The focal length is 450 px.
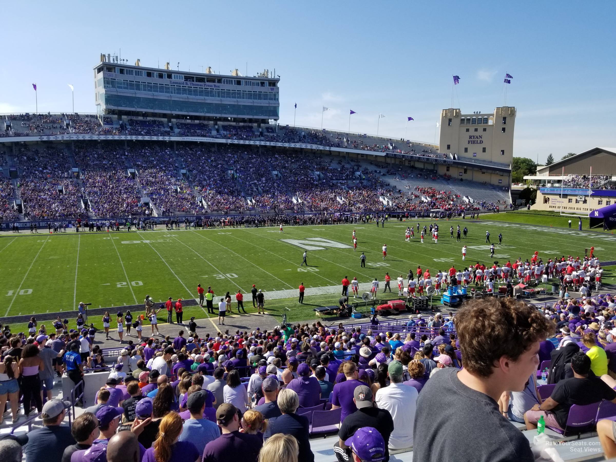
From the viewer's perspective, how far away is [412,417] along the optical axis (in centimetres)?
484

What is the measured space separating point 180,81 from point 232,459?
2974 inches

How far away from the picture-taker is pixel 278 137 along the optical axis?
2908 inches

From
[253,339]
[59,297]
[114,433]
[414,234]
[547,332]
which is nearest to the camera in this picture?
[547,332]

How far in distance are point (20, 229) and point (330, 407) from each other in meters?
47.0

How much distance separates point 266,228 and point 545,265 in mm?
27282

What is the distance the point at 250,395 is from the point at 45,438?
3.31m

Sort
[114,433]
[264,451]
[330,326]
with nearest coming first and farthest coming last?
[264,451] → [114,433] → [330,326]

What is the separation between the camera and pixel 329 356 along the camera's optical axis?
779 cm

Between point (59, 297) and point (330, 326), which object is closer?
point (330, 326)

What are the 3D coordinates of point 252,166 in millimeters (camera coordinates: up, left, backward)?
(9508, 8255, -66562)

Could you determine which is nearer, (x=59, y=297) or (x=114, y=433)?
(x=114, y=433)

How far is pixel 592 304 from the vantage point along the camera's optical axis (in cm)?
1573

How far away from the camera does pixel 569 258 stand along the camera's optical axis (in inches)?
1060

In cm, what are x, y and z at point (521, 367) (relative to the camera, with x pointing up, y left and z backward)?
(-59, -93, -196)

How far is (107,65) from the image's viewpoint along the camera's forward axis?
67500mm

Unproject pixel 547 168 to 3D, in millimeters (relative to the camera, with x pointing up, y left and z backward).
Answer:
(9641, -36883, -69438)

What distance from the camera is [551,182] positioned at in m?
70.5

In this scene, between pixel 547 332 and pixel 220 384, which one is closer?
pixel 547 332

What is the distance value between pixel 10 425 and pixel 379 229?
1563 inches

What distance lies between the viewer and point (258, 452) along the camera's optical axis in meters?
3.78

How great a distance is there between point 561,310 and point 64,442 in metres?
15.3

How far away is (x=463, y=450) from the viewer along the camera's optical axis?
1.77 metres
